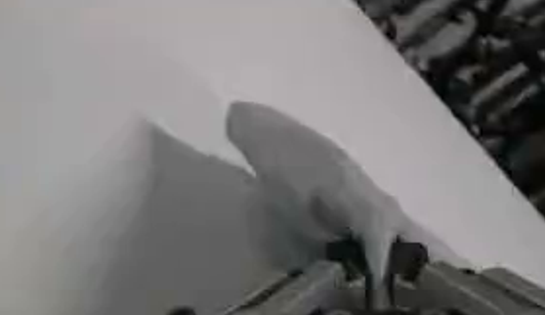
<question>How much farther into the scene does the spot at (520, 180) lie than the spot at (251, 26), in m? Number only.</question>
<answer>1.101</answer>
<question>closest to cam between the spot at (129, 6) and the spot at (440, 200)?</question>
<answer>spot at (129, 6)</answer>
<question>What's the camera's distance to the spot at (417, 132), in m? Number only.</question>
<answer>0.560</answer>
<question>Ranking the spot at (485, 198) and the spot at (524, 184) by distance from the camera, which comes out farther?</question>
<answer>spot at (524, 184)</answer>
